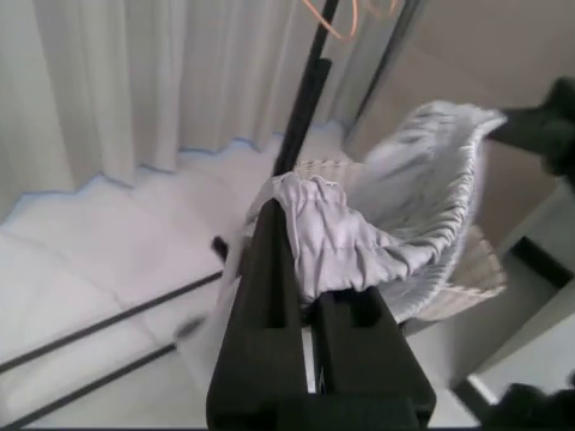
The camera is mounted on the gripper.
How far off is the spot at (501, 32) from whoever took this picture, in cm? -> About 132.7 centimetres.
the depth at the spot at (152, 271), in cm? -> About 115.3 centimetres.
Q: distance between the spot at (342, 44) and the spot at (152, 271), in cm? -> About 117.1 centimetres.
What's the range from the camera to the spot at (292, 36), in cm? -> About 137.1 centimetres.
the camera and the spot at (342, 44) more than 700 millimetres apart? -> Yes.
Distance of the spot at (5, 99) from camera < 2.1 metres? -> Yes.
